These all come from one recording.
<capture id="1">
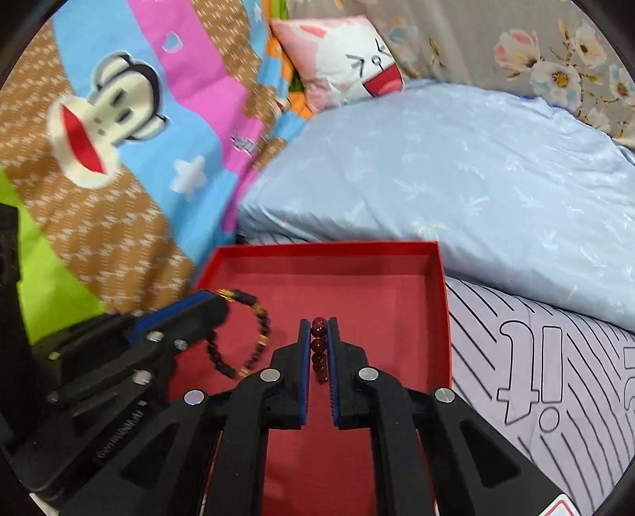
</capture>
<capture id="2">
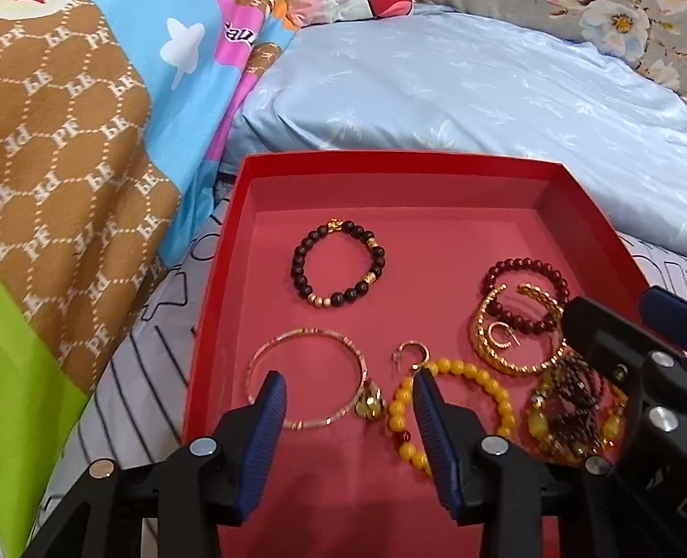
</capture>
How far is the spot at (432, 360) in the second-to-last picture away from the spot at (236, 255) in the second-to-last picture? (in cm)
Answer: Around 22.9 cm.
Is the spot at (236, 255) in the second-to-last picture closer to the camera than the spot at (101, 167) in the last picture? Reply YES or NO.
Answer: NO.
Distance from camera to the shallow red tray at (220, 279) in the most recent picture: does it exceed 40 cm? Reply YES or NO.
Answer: NO.
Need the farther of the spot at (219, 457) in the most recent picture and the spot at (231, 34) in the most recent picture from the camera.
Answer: The spot at (231, 34) in the most recent picture.
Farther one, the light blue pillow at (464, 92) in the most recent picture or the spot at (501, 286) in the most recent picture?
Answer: The light blue pillow at (464, 92) in the most recent picture.
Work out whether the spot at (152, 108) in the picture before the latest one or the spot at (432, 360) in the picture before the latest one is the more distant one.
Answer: The spot at (152, 108) in the picture before the latest one.
